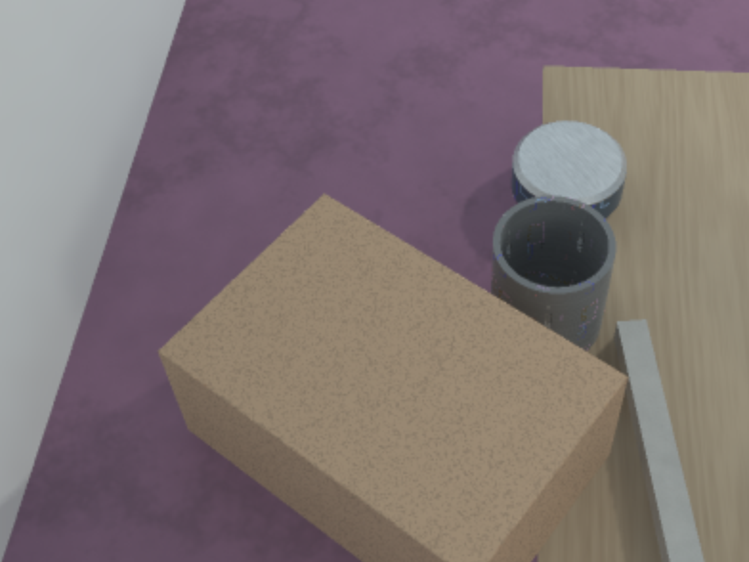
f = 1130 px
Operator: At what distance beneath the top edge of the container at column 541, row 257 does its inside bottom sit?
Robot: 8 cm.
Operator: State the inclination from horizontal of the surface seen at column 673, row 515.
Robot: 0°.
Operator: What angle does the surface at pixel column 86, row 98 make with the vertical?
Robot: 0°.
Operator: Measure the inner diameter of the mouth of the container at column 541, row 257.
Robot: 7 cm.
